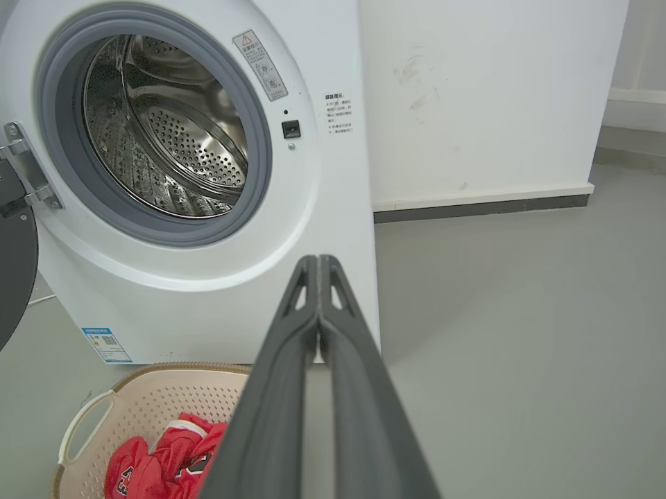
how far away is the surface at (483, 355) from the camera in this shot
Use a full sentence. The estimated depth of the surface at (483, 355) from the camera is 69.4 cm.
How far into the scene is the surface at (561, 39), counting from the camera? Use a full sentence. The camera is separated from the surface at (561, 39) by 86.6 cm.
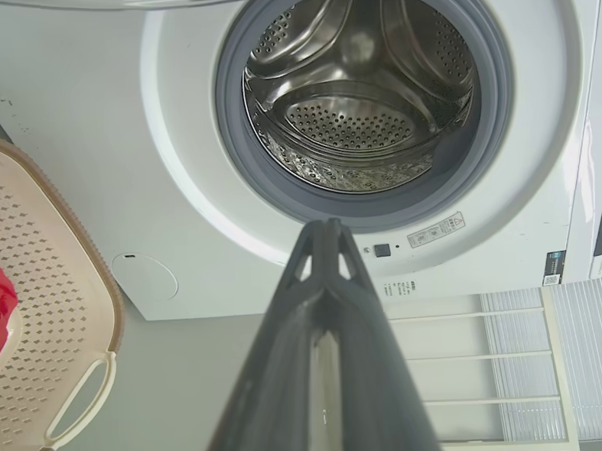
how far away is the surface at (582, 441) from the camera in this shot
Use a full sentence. The estimated depth of the surface at (582, 441) from the camera is 176.2 cm.
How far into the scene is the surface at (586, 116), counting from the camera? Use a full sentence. The camera is separated from the surface at (586, 116) by 38.3 cm.
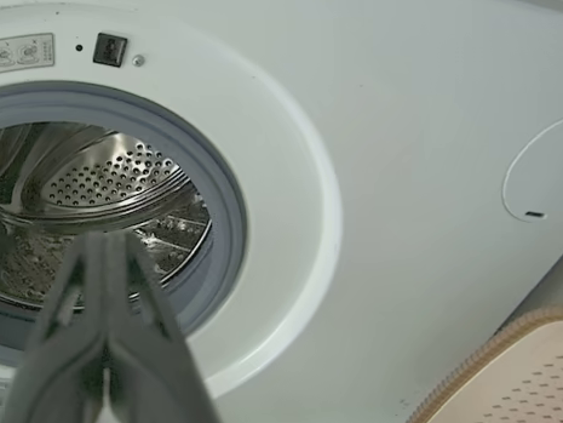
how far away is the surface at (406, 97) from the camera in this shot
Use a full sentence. The estimated depth of the surface at (406, 97) from the camera is 48.9 cm.
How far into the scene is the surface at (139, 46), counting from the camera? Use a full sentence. The camera is separated from the surface at (139, 46) by 42.2 cm.
